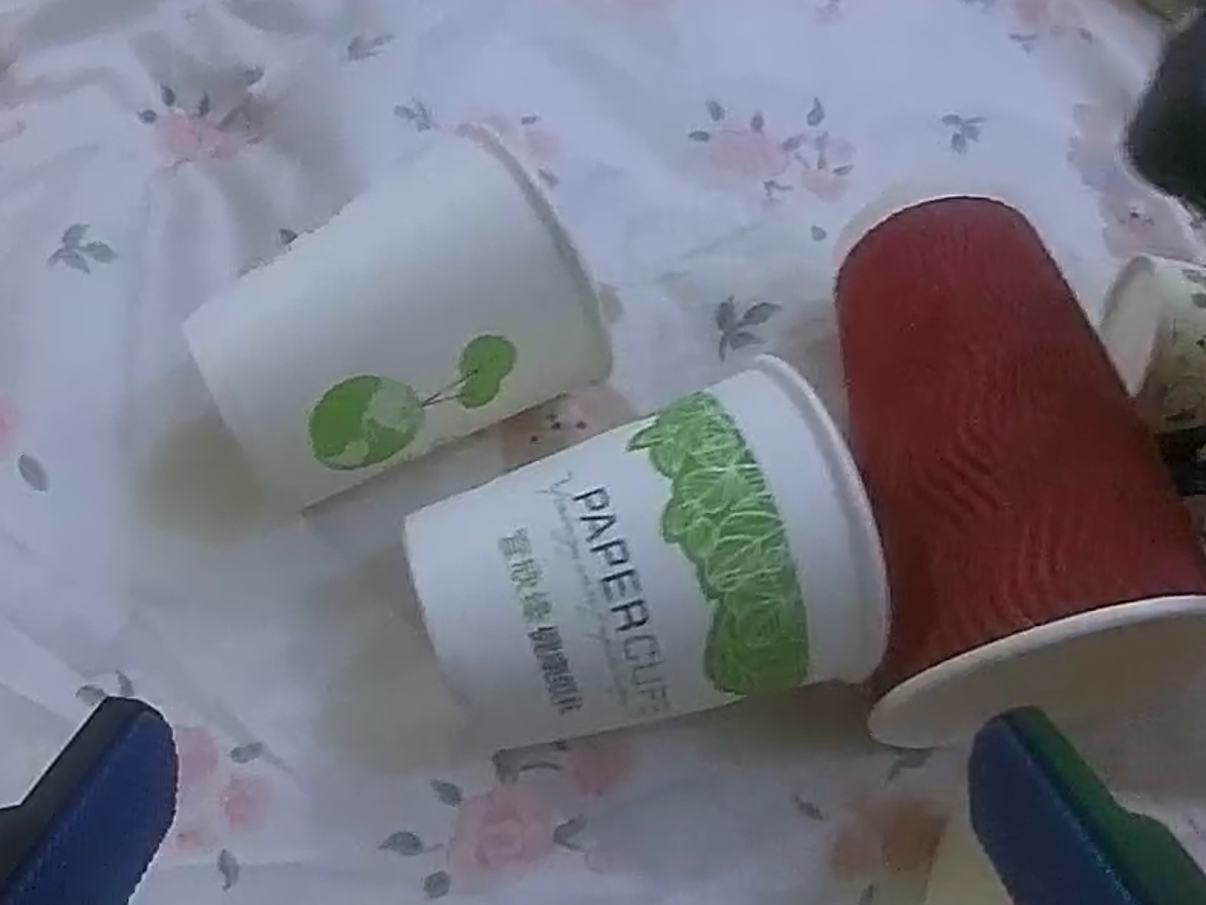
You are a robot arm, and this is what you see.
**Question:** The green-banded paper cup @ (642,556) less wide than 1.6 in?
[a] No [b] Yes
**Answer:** [a]

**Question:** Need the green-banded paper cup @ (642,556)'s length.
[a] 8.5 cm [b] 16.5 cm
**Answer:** [a]

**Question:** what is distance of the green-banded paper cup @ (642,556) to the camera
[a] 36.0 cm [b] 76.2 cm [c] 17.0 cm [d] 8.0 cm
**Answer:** [c]

